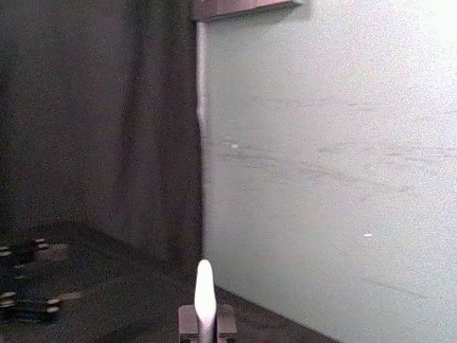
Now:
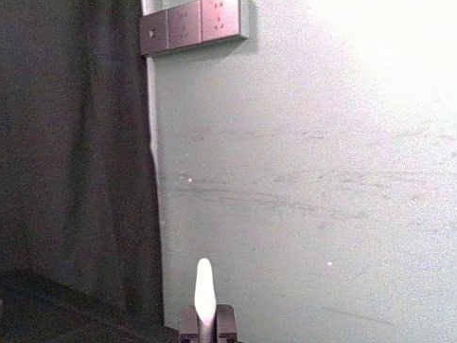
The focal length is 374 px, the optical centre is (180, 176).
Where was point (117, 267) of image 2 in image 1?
[162, 225]
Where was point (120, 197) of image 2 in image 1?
[167, 159]
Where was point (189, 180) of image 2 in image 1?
[234, 146]
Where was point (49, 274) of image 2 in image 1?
[101, 227]
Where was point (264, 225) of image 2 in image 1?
[305, 194]
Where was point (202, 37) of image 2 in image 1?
[255, 3]
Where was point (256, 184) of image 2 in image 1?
[300, 153]
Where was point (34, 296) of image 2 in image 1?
[88, 245]
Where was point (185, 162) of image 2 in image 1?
[231, 128]
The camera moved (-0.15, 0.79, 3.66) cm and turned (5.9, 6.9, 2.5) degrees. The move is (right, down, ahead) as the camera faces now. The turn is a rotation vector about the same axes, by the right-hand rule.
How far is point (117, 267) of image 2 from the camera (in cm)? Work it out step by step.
Match in image 1: (162, 225)
Lens distortion: small
With the camera's turn undone = (162, 225) rotated by (-5.9, -6.9, -2.5) degrees = (119, 268)
Shift in x = 119 - 117 = 2 px, too small to triangulate
Estimated depth ≈ 90.8 cm
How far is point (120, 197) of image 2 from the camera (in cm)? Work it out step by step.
Match in image 1: (167, 159)
Lens distortion: small
With the camera's turn undone = (167, 159) rotated by (-5.9, -6.9, -2.5) degrees = (122, 199)
Shift in x = 122 - 120 = 2 px, too small to triangulate
Estimated depth ≈ 89.6 cm
